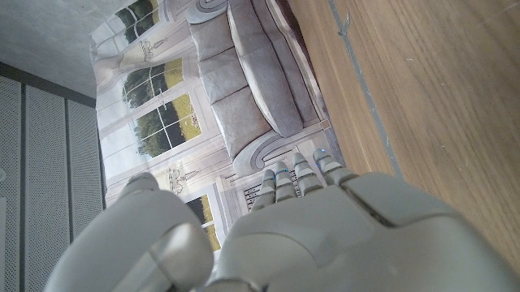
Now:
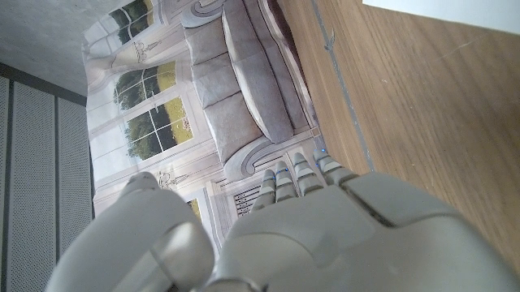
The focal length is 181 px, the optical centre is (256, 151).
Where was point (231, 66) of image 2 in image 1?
[238, 61]
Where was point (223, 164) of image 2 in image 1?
[233, 159]
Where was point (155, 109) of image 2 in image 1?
[163, 107]
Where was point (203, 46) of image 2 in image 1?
[209, 42]
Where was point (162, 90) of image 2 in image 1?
[170, 87]
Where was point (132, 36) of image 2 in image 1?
[139, 34]
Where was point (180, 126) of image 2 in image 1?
[189, 122]
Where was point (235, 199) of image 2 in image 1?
[245, 194]
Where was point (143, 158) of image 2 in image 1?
[153, 155]
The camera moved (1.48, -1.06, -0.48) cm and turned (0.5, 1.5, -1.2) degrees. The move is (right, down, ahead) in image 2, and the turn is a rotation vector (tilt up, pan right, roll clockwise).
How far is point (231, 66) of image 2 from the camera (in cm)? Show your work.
Same point in image 1: (238, 61)
Lens distortion: small, but non-square pixels can throw off triangulation
Estimated depth ~ 64.2 cm
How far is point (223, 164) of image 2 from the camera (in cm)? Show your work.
Same point in image 1: (233, 159)
Lens distortion: small
Without the rotation = (233, 159) rotated by (-0.5, -1.5, 1.2) degrees = (228, 160)
Shift in x = 228 - 223 = 5 px, too small to triangulate
Estimated depth ~ 61.1 cm
